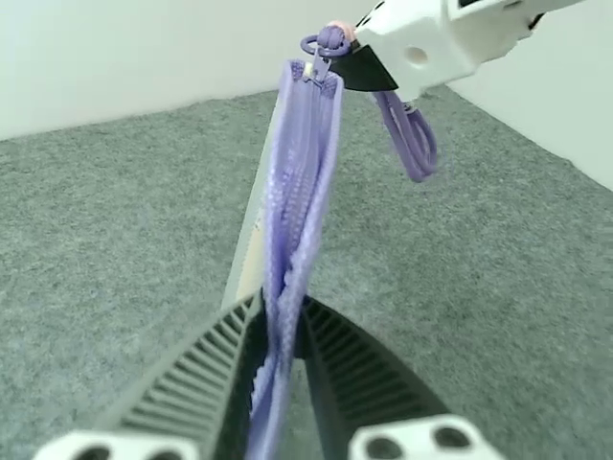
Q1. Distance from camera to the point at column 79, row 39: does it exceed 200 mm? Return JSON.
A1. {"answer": true}

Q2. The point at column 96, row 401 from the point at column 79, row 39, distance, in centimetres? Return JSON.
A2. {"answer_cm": 32.7}

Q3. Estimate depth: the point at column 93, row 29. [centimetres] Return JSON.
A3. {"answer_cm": 40.8}

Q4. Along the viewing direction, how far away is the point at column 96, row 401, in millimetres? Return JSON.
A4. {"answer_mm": 270}

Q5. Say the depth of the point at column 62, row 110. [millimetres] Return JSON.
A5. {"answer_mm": 441}

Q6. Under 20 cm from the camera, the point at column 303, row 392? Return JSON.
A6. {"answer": false}

